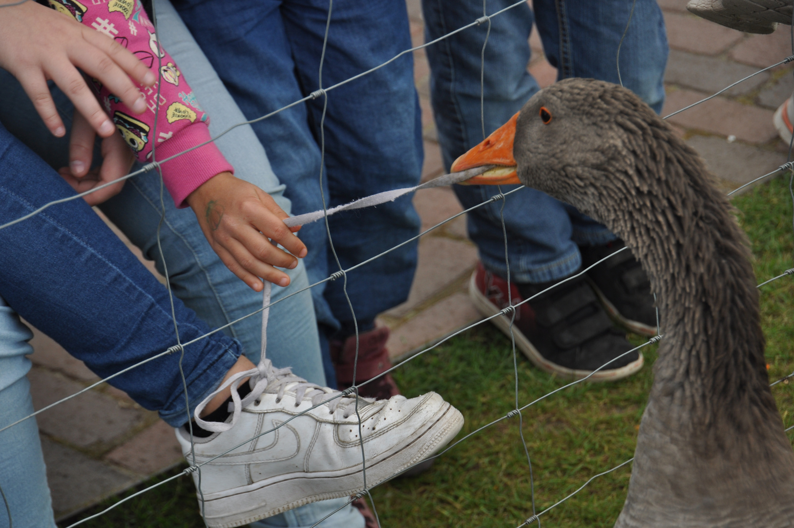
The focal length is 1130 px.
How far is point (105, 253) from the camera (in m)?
0.793
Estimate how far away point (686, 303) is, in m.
0.745
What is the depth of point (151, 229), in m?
0.865
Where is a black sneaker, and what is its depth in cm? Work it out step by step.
Position in the image: (559, 327)
Opposite edges: (471, 280), (638, 369)
Size in the image = √((638 - 471)² + (369 - 280)²) = 189 px
Real size ≈ 20.0 cm
Distance = focal length × real size / size in the image = 1130 × 20.0 / 189 = 119.6 cm
